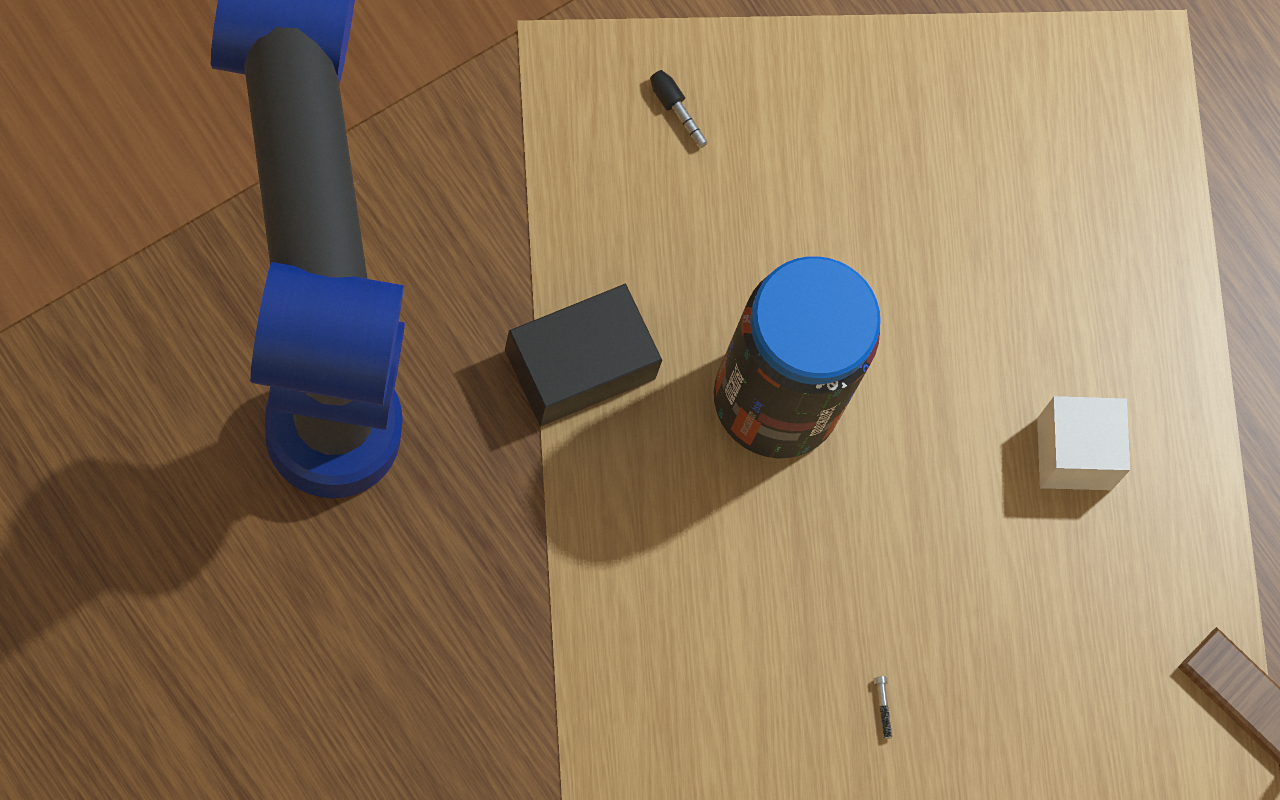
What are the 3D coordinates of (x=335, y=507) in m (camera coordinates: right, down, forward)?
(-0.167, 0.059, 1.780)

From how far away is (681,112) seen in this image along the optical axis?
1860 mm

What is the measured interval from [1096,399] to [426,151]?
402 mm

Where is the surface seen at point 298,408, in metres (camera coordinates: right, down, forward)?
(-0.174, 0.004, 1.660)

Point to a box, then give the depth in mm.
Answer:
[583, 354], 1782 mm

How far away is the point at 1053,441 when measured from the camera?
179.6 cm

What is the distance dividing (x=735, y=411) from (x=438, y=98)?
0.258m

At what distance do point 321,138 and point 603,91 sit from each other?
0.375 metres

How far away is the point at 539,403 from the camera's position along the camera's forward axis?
1781mm

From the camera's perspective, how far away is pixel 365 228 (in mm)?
1830

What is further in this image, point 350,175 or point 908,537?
point 908,537

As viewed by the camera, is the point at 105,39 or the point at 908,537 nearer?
the point at 908,537

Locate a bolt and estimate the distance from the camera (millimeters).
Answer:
(883,705), 1773 millimeters

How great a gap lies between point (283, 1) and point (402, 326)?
0.199 metres

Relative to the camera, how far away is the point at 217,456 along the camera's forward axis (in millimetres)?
1782

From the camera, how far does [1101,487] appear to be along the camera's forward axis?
182.4 centimetres

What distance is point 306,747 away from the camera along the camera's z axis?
174.0 centimetres

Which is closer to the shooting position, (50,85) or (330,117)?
(330,117)

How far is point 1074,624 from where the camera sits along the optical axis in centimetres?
180.4
